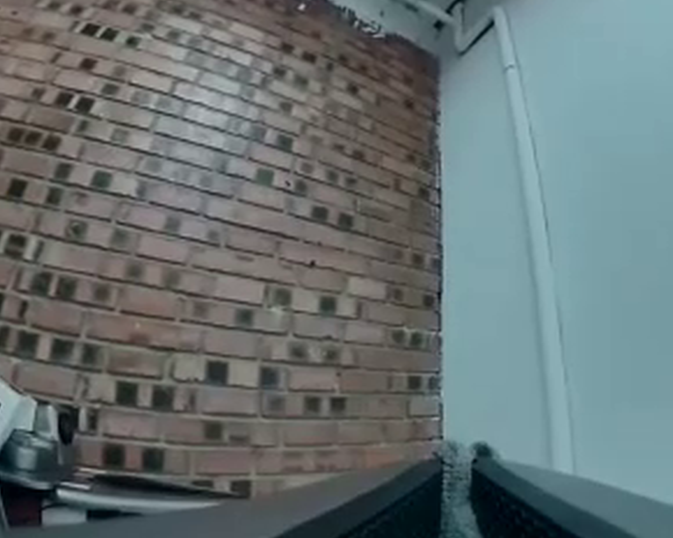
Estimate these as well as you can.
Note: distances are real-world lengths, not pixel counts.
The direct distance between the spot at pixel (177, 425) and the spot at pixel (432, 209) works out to eighty-eight centimetres.
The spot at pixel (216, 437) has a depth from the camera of sixty-eight centimetres.
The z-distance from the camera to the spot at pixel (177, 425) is sixty-seven centimetres.
